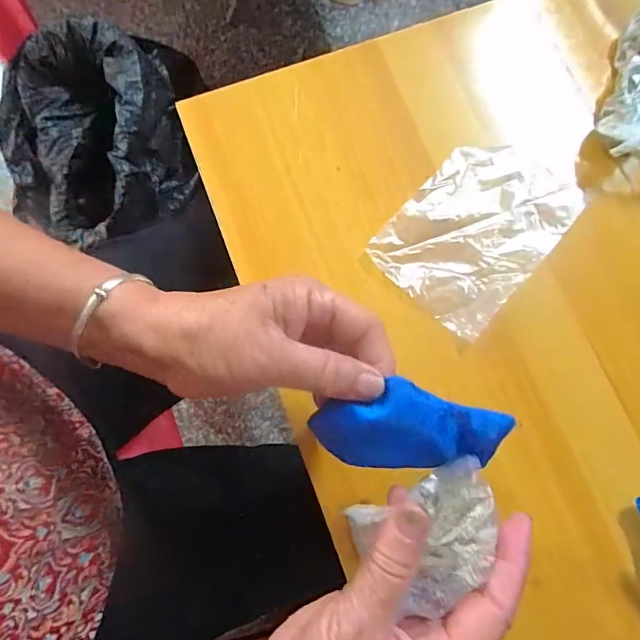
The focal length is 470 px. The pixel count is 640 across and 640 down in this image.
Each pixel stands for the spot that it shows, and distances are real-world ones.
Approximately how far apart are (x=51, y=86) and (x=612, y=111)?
703 mm

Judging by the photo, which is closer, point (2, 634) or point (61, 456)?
point (2, 634)

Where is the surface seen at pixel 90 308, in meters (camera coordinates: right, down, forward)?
(-0.114, -0.006, 0.236)

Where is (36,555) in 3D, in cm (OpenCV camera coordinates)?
(-16.6, 13.7, 27.7)

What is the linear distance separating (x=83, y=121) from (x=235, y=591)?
0.655 m

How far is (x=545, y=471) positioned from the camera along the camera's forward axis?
12.64 inches

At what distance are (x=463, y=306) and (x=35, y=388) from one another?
318mm

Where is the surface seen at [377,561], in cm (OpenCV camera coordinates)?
(2.6, 10.8, 21.2)

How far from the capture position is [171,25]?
1.015 meters

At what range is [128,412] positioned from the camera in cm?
45.2

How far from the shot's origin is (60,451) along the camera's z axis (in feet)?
1.098

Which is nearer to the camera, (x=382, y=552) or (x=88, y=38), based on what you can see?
(x=382, y=552)

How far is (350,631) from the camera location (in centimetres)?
19.8

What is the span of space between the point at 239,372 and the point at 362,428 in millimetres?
67

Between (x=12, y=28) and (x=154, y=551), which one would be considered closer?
(x=154, y=551)

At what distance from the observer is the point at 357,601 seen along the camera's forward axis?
0.206m

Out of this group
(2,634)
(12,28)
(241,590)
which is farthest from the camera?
(12,28)

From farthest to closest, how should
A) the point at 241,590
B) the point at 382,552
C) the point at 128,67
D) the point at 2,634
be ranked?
the point at 128,67, the point at 241,590, the point at 2,634, the point at 382,552

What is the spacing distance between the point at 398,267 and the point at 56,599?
305 millimetres

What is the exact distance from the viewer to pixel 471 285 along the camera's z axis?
0.336 m

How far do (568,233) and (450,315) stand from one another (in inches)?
4.32

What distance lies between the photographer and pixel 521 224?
1.138ft

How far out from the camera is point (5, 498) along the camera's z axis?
0.271 meters
